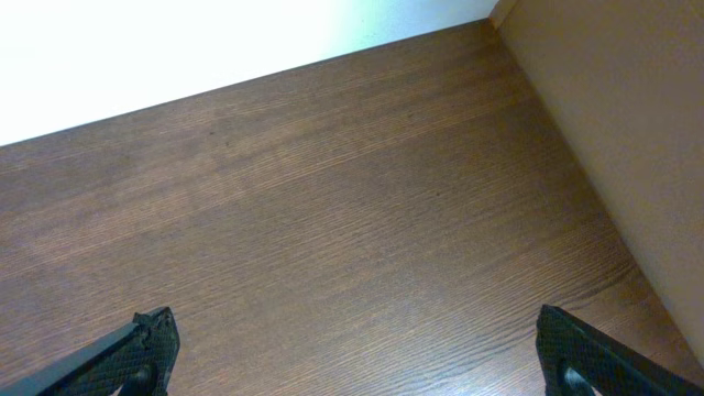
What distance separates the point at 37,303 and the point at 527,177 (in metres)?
0.579

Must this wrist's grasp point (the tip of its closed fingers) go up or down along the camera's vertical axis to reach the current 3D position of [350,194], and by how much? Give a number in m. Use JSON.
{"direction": "up", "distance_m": 0.038}

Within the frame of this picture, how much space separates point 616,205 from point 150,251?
1.888ft

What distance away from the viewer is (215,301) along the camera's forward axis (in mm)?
376

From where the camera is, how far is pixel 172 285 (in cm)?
37.6

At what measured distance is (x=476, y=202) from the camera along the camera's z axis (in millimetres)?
453

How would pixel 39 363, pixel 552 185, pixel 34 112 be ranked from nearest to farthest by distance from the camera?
pixel 39 363, pixel 34 112, pixel 552 185

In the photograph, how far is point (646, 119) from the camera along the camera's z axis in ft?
1.309

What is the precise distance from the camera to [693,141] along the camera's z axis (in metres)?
0.364

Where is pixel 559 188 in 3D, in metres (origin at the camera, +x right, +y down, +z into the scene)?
(0.282, -0.011, 0.476)

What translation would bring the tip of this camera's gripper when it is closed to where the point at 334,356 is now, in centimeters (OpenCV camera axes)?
(-1.4, 13.4, 27.9)

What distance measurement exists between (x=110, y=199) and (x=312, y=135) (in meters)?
0.242

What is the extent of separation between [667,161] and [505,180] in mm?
167

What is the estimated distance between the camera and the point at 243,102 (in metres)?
0.454

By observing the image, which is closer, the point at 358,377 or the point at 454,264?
the point at 358,377

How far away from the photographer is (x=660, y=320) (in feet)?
1.428

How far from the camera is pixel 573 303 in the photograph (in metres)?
0.427

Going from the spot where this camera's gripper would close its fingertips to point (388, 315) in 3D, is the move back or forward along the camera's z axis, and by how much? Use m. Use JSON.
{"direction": "forward", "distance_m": 0.300}

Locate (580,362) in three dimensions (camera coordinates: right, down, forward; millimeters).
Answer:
(50, 36, 76)

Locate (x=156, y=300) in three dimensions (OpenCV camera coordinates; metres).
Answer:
(-0.200, 0.109, 0.369)

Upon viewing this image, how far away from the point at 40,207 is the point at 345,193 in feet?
1.102

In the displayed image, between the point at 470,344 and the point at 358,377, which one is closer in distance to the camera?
the point at 358,377

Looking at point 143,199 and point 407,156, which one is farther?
point 407,156

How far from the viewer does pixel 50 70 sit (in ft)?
1.104

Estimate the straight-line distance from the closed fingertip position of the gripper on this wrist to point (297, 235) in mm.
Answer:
320

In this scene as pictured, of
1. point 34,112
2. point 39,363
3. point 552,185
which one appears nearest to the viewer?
point 39,363

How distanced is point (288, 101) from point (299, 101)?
0.56 inches
